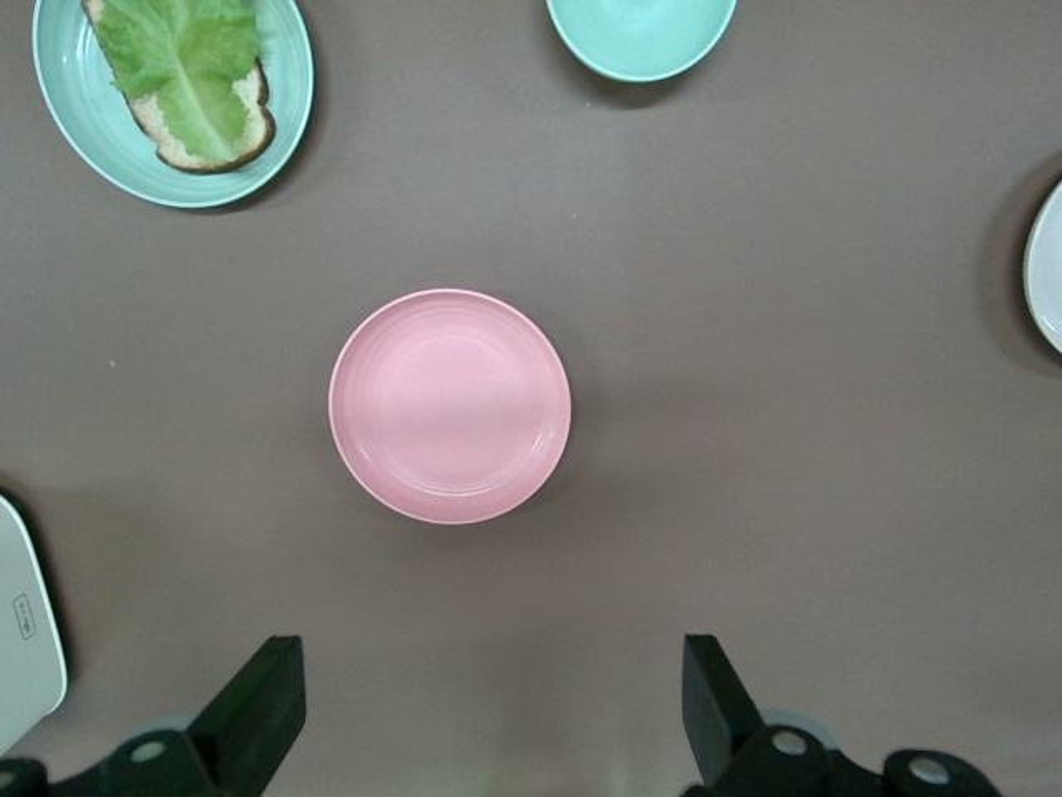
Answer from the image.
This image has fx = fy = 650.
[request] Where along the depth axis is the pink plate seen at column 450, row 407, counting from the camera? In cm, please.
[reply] Maybe 55.1 cm.
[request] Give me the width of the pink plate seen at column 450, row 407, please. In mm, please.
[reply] 200 mm or so.
